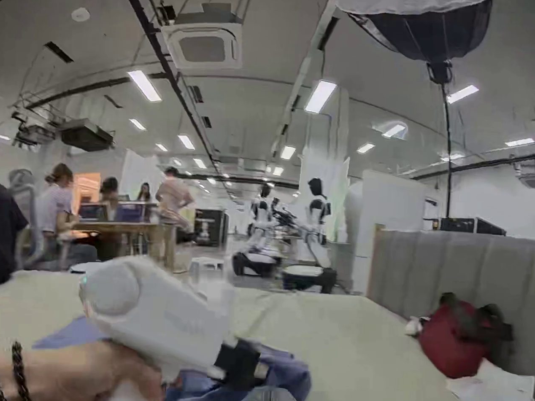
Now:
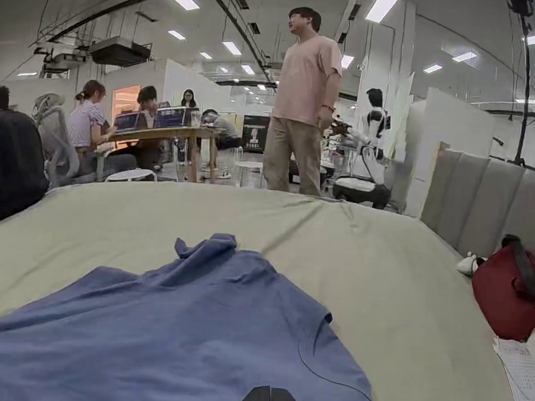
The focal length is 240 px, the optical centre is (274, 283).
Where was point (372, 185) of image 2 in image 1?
[319, 269]
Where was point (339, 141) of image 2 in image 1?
[284, 232]
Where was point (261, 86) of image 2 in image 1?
[211, 180]
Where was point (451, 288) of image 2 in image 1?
[401, 350]
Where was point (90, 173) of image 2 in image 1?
[53, 259]
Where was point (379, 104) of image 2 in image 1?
[319, 192]
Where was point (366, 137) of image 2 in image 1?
[310, 225]
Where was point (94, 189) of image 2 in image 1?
[58, 277]
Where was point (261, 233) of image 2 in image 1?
[229, 329]
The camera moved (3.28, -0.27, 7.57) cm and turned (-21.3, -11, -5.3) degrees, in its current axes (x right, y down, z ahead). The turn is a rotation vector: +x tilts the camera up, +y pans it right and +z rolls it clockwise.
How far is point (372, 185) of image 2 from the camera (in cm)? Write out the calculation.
In image 1: (319, 269)
Lens distortion: too large to triangulate
Depth ≈ 255.5 cm
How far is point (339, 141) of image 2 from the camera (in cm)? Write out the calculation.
In image 1: (284, 232)
Lens distortion: too large to triangulate
Depth ≈ 312.9 cm
